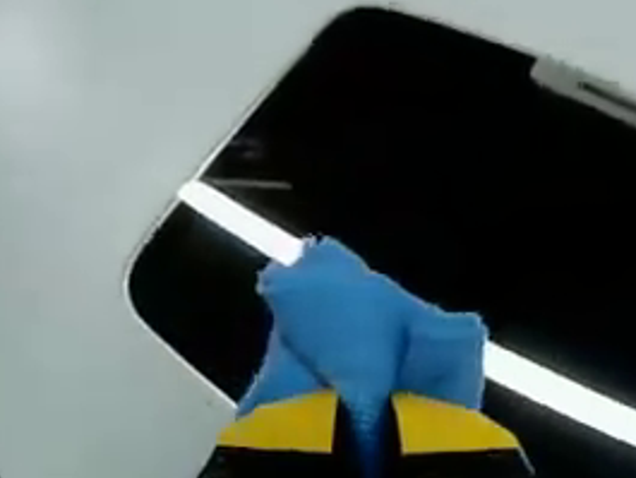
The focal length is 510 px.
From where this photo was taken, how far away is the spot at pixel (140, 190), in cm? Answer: 19.6 cm
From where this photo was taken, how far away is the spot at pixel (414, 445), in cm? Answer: 8.6 cm
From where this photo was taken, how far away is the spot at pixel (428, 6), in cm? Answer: 20.0 cm
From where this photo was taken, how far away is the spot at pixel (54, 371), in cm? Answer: 17.1 cm
